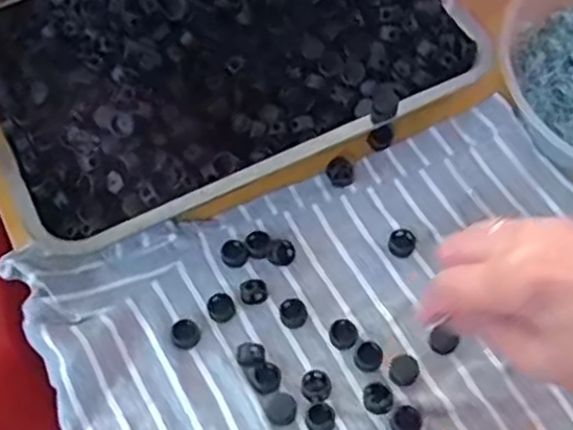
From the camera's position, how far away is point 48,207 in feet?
1.481

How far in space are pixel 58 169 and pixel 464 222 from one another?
0.270 meters

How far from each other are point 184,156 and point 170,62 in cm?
6.7

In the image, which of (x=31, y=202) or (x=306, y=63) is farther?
(x=306, y=63)

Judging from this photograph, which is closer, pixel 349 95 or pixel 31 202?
pixel 31 202

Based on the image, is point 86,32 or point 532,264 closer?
point 532,264

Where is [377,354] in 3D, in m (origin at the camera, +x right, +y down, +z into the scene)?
(0.054, 0.084, 0.428)

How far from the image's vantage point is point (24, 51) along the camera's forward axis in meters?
0.499

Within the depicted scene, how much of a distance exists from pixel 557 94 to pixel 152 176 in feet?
0.910

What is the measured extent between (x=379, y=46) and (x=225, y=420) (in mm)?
276

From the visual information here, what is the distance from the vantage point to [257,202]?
48.7 centimetres

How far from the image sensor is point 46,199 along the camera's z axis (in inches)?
17.82

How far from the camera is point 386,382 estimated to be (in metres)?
0.419

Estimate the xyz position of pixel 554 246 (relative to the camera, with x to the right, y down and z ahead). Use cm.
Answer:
(12.3, 1.5, 33.5)

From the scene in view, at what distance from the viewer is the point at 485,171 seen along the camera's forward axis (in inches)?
19.60

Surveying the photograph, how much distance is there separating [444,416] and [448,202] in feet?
0.483

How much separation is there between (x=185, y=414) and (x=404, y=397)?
5.08 inches

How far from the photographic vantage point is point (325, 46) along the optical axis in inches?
20.04

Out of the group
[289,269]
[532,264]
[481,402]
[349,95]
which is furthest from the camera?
[349,95]

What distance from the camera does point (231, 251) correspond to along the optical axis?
1.508 ft

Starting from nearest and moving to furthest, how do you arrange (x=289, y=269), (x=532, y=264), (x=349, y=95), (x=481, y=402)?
(x=532, y=264) < (x=481, y=402) < (x=289, y=269) < (x=349, y=95)

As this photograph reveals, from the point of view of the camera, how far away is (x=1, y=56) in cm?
50.9

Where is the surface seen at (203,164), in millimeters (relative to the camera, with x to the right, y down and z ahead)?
(-55, -33, 465)
